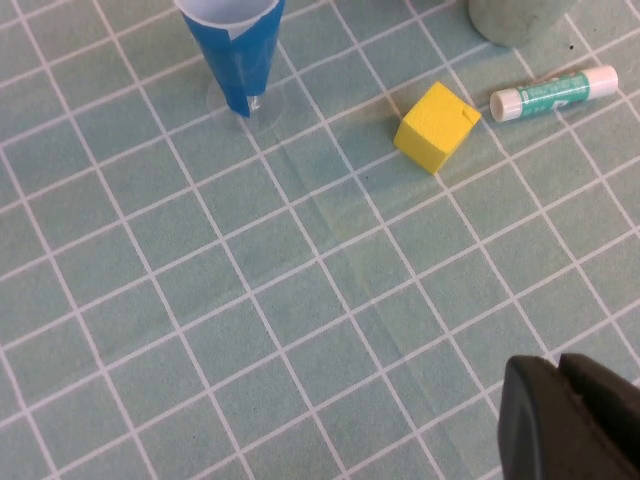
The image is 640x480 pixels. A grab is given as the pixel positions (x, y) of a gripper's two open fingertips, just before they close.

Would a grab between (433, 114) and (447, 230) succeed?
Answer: No

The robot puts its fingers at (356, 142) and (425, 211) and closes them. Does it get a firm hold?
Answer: No

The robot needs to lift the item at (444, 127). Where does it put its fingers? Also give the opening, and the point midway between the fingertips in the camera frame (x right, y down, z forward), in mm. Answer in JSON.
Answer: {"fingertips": [[398, 111], [466, 165]], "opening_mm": 57, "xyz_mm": [72, -70, 396]}

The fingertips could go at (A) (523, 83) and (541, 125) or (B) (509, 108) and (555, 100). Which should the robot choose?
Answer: A

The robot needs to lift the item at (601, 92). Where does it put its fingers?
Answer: [[540, 72], [562, 125]]

